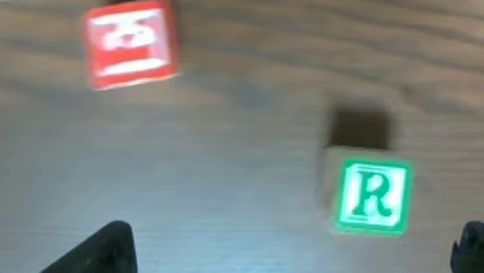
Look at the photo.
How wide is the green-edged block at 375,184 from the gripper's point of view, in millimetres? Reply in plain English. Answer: In reality, the green-edged block at 375,184 is 30 mm wide.
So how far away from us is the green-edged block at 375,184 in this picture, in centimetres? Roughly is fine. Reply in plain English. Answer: Along the camera's viewing axis, the green-edged block at 375,184 is 21 cm out.
